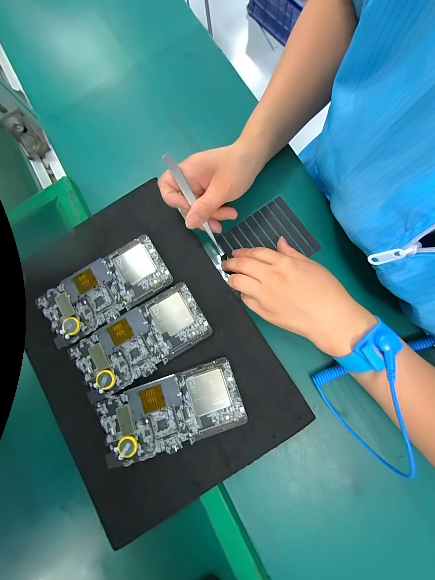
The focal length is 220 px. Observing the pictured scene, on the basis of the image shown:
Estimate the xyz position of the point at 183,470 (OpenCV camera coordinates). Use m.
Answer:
(-0.035, 0.189, 0.233)

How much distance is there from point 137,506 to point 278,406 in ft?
0.584

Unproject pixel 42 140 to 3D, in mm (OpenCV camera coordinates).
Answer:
(-259, -221, 327)

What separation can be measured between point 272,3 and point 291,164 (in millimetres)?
1349

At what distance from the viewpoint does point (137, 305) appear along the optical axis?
10.35 inches

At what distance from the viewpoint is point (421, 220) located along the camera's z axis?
0.145 meters

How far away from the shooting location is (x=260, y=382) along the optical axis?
0.250 metres

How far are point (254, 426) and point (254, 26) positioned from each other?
5.635ft

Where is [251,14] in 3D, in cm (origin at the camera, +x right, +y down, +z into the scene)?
(17.5, -139.6, 111.2)

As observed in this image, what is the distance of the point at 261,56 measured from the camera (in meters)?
1.140

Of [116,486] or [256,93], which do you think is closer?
[116,486]

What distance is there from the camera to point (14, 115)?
0.302m

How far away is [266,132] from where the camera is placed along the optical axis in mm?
250

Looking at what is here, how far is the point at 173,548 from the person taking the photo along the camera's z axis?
263 millimetres

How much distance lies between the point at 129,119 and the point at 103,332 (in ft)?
1.209

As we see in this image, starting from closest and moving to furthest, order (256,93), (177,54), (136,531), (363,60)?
(363,60)
(136,531)
(177,54)
(256,93)

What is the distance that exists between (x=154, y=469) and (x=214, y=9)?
1.956 meters

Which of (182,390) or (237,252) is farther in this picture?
(237,252)

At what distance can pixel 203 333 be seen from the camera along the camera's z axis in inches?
10.09

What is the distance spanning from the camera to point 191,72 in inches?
13.99

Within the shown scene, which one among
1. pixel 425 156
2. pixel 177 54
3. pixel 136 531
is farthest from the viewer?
pixel 177 54

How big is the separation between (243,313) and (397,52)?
0.244m
